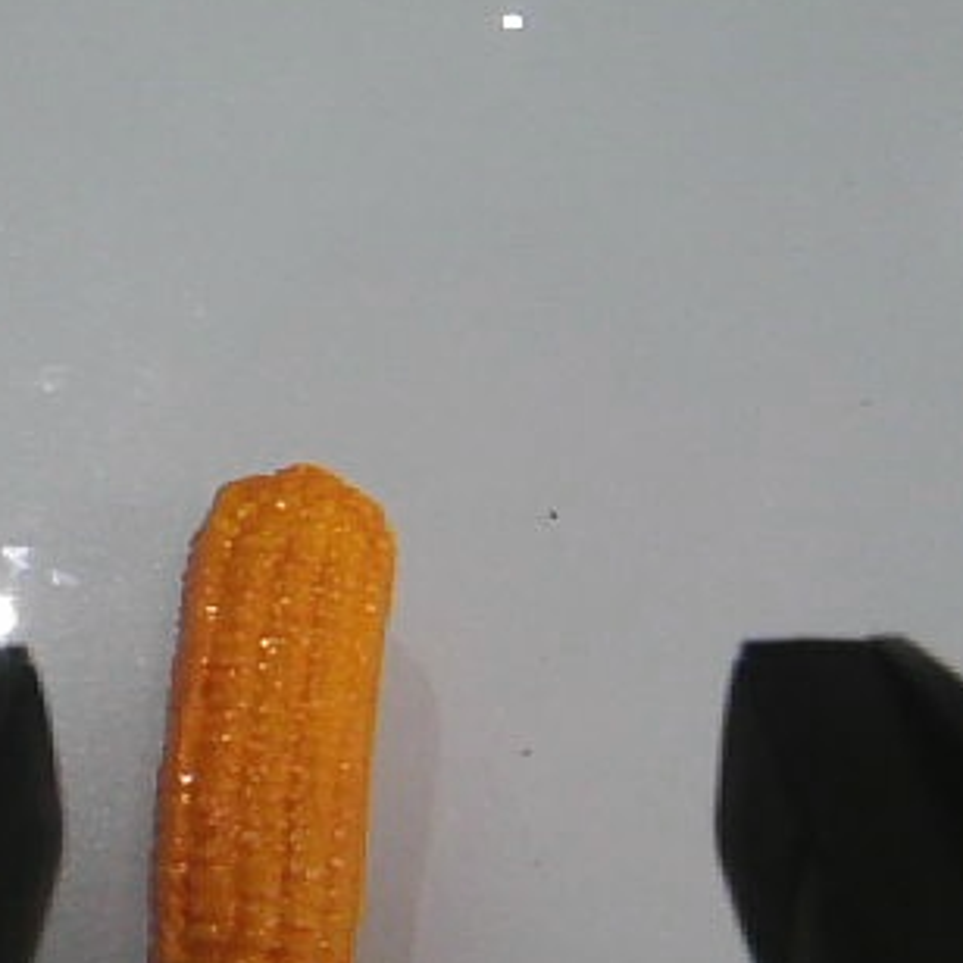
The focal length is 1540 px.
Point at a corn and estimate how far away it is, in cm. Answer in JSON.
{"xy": [257, 880], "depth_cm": 28.3}
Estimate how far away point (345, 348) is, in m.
0.42
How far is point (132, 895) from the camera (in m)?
0.32
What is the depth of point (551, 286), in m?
0.43
